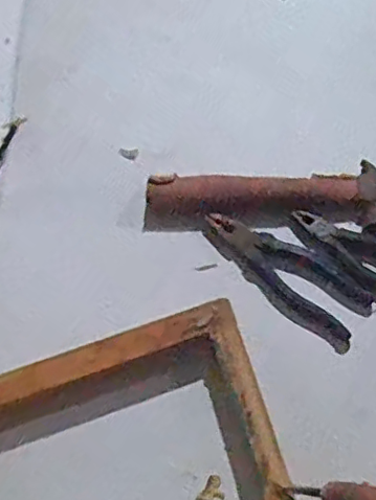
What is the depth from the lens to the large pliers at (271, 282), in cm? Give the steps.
Edges: (209, 214), (345, 353)
Physical span across the line of sight ~ 20.9 cm
Apparent span = sqrt((345 - 209)**2 + (353 - 214)**2) = 194 px
Focal length ~ 590 px
Depth = focal length * physical span / apparent span = 590 * 20.9 / 194 = 63.6 cm
